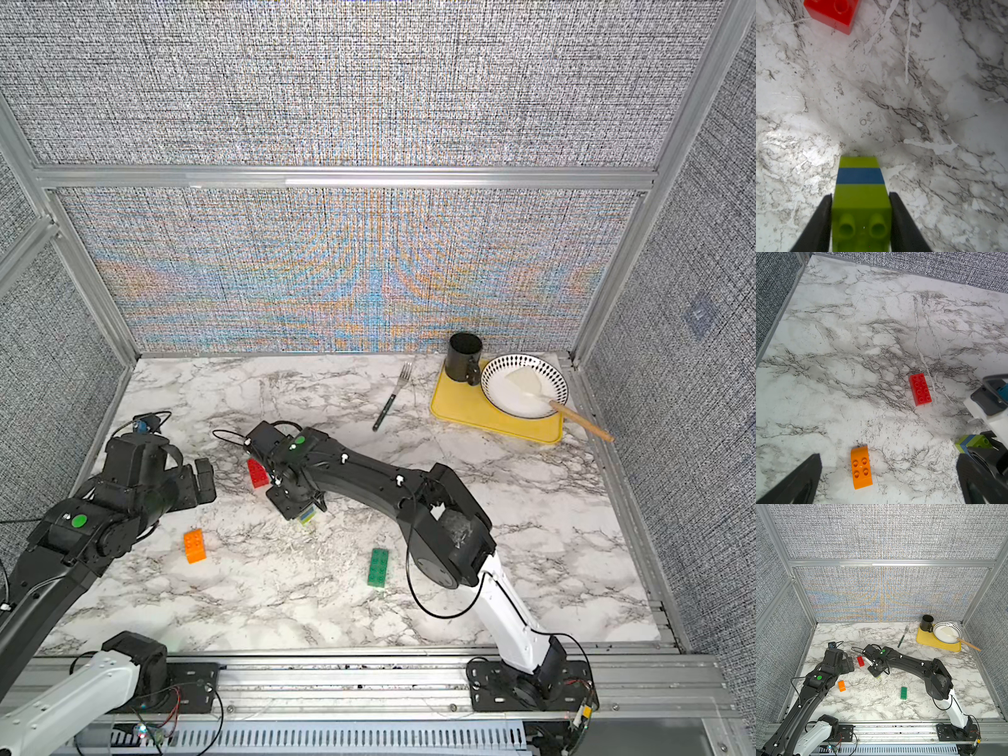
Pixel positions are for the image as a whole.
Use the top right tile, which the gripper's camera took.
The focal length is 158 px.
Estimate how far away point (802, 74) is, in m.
0.127
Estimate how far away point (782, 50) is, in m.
0.124
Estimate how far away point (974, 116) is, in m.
0.139
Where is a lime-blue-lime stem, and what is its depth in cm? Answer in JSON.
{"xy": [860, 176], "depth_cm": 10.6}
